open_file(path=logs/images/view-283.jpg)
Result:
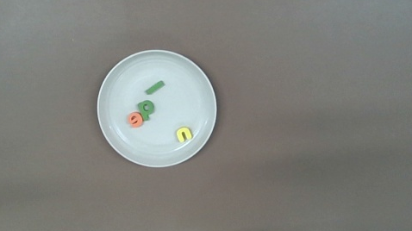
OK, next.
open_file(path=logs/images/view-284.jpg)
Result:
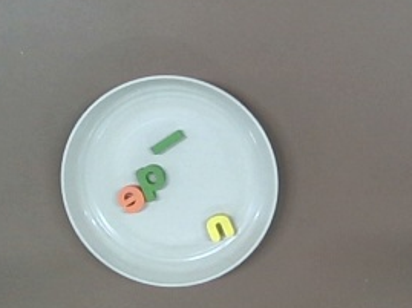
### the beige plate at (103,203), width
About 0.199 m.

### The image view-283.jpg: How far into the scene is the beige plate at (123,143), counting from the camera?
Somewhere near 0.582 m.

